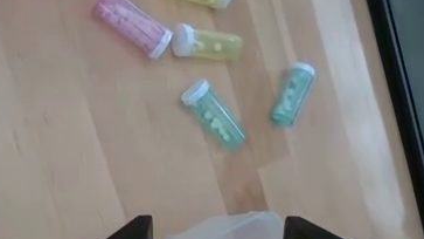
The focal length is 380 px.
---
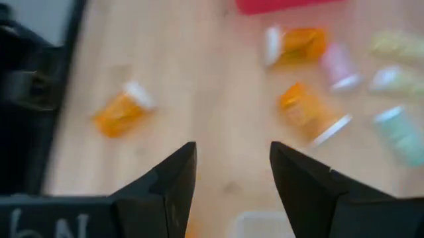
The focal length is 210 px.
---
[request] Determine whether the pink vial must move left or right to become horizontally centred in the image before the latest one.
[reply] right
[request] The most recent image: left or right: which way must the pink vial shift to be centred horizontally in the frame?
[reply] left
